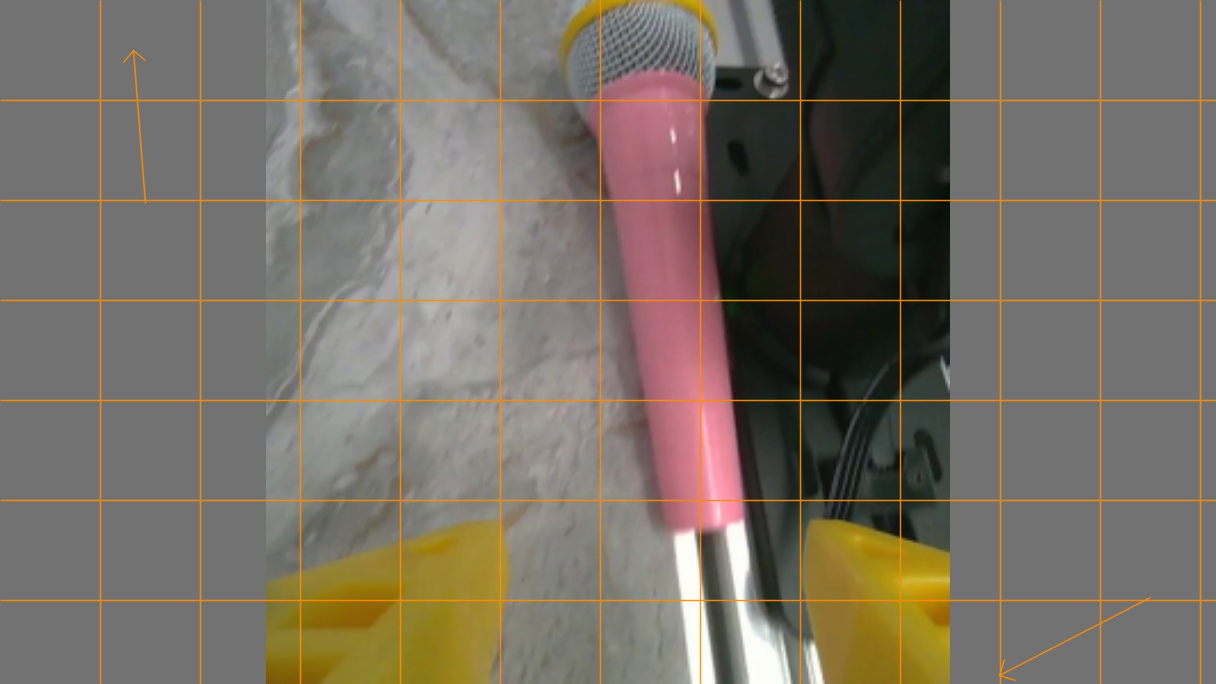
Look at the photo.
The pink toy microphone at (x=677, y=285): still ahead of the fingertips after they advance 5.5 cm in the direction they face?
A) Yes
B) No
A) Yes
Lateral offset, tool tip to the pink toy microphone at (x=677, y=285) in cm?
right by 0.6 cm
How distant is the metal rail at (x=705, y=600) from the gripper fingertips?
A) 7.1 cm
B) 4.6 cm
A) 7.1 cm
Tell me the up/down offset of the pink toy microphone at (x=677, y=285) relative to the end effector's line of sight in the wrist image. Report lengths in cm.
up by 1.9 cm
